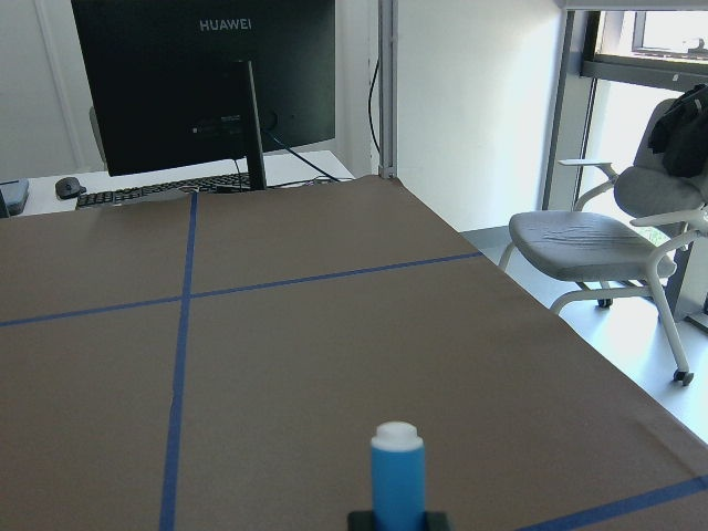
Euclidean distance the blue pen at (397, 470) to pixel (279, 216) - 29.6 inches
the blue pen at (397, 470) distance from lens - 5.9 inches
pixel (167, 490) camera distance - 14.8 inches
pixel (70, 254) z distance from camera - 29.7 inches
pixel (279, 216) range from camera - 34.5 inches
pixel (612, 431)-pixel (593, 60) closer to camera - Pixel (612, 431)
pixel (70, 254) → pixel (167, 490) length - 19.9 inches
distance camera to pixel (575, 115) - 105.5 inches
